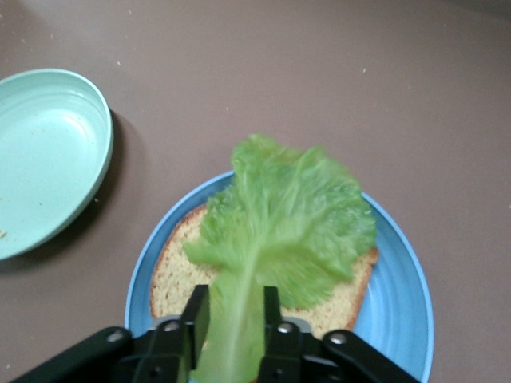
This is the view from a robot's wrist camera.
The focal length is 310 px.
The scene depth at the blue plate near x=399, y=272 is 19.7cm.
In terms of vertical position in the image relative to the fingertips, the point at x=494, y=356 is further down.
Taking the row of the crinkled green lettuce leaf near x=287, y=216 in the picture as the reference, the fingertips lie below it.
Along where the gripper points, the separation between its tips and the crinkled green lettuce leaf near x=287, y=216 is 3.7cm.
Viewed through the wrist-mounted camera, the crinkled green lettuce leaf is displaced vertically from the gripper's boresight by 4.1cm up.
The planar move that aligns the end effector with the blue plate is 10.2cm right and 0.5cm up.
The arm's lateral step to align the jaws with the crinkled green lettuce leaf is 3.0cm right.
